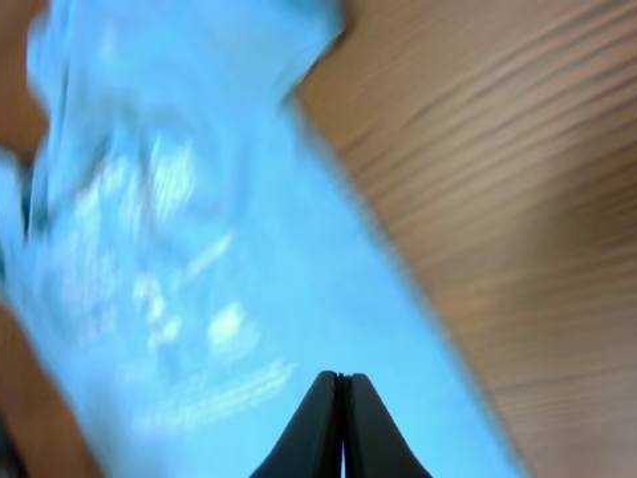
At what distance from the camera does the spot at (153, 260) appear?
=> 16.6 inches
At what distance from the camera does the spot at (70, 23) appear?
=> 15.5 inches
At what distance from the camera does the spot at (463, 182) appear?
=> 10.3 inches
